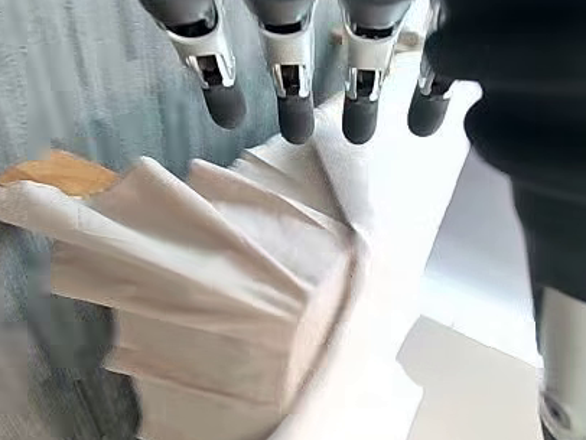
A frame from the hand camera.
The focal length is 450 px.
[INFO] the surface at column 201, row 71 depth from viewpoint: 14.8 centimeters
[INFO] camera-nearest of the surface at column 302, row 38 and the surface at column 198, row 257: The surface at column 302, row 38
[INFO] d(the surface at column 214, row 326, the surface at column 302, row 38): 55.3 centimeters
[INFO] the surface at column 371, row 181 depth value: 83.2 centimeters
